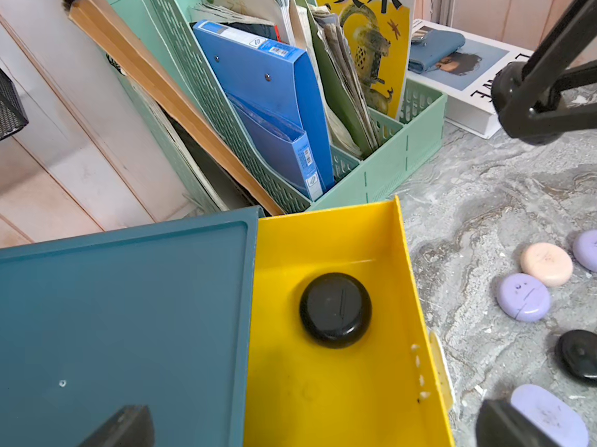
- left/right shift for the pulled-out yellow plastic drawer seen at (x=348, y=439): right: 19 mm
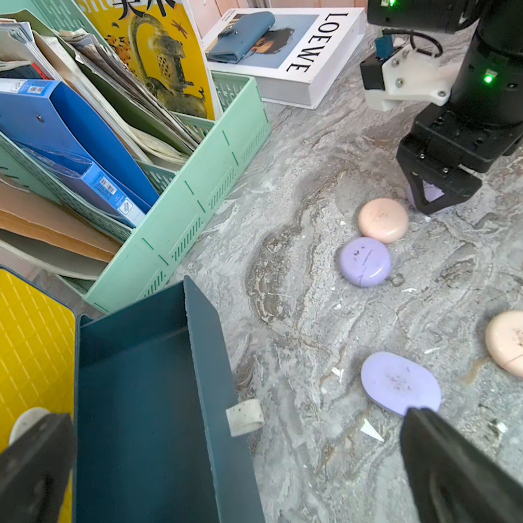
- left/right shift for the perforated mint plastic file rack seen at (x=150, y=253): left: 99 mm
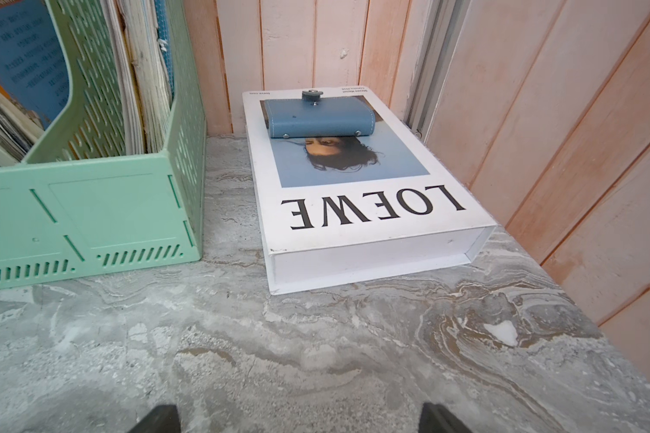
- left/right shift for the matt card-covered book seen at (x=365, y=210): right: 47 mm
